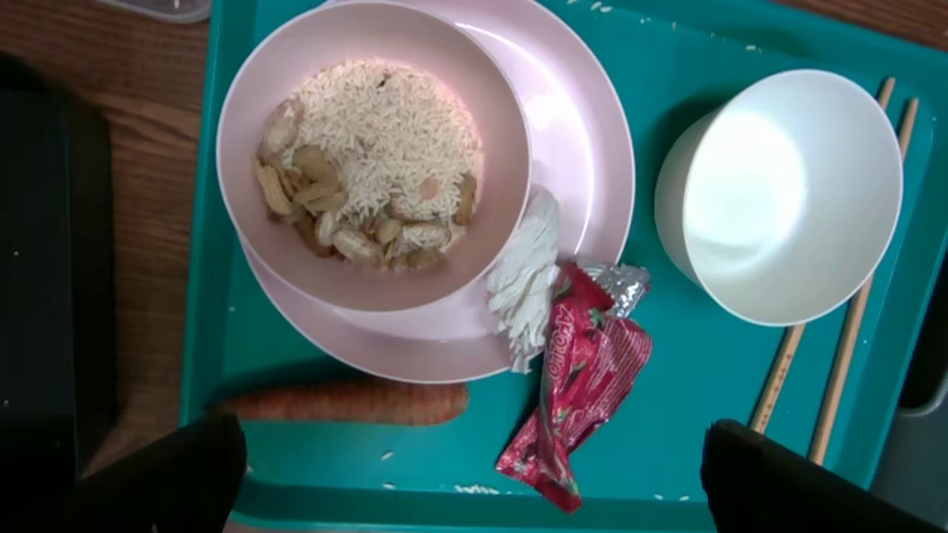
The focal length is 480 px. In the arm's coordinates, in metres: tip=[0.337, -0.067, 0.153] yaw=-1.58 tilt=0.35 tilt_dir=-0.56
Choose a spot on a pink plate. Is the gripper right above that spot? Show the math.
Pink plate: at (436, 342)
Where the gripper would land: (425, 308)
Gap right in the image: about 0.009 m
Gap up in the image: about -0.030 m
Image right, in the arm's axes = (cos(yaw), sin(yaw)) = (cos(-1.58), sin(-1.58)) = (-0.009, -1.000)
Image up, in the arm's axes = (-sin(yaw), cos(yaw)) = (1.000, -0.009)
Move = gap right * image right + gap up * image up = 0.009 * (-0.009, -1.000) + (-0.030) * (1.000, -0.009) = (-0.030, -0.009) m
Goal = tip + move = (0.337, -0.067) + (-0.030, -0.009) = (0.307, -0.076) m
Length of the move = sqrt((-0.030)^2 + (-0.009)^2) = 0.031 m
Lined up (within 0.02 m)? 0.031 >= 0.02, so no
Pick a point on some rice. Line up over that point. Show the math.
Rice: at (387, 120)
Where the gripper would land: (425, 308)
Gap right in the image: about -0.013 m
Gap up in the image: about 0.079 m
Image right, in the arm's axes = (cos(yaw), sin(yaw)) = (cos(-1.58), sin(-1.58)) = (-0.009, -1.000)
Image up, in the arm's axes = (-sin(yaw), cos(yaw)) = (1.000, -0.009)
Move = gap right * image right + gap up * image up = -0.013 * (-0.009, -1.000) + 0.079 * (1.000, -0.009) = (0.079, 0.012) m
Goal = tip + move = (0.337, -0.067) + (0.079, 0.012) = (0.416, -0.055) m
Length of the move = sqrt(0.079^2 + 0.012^2) = 0.080 m
Lined up to begin with (within 0.02 m)? 0.080 >= 0.02, so no
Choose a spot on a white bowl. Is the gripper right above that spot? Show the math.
White bowl: at (778, 191)
Where the gripper would land: (425, 308)
Gap right in the image: about 0.205 m
Gap up in the image: about 0.049 m
Image right, in the arm's axes = (cos(yaw), sin(yaw)) = (cos(-1.58), sin(-1.58)) = (-0.009, -1.000)
Image up, in the arm's axes = (-sin(yaw), cos(yaw)) = (1.000, -0.009)
Move = gap right * image right + gap up * image up = 0.205 * (-0.009, -1.000) + 0.049 * (1.000, -0.009) = (0.047, -0.205) m
Goal = tip + move = (0.337, -0.067) + (0.047, -0.205) = (0.384, -0.272) m
Length of the move = sqrt(0.047^2 + (-0.205)^2) = 0.210 m
Lined up (within 0.02 m)? 0.210 >= 0.02, so no
